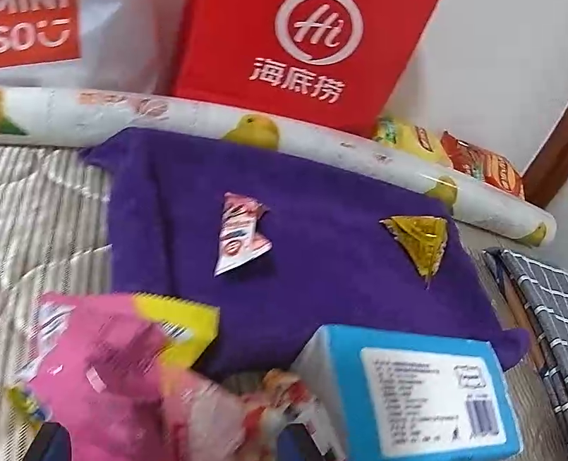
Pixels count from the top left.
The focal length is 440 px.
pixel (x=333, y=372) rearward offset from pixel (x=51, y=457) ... 0.140 m
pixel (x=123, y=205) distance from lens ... 0.275 m
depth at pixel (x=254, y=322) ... 0.290 m
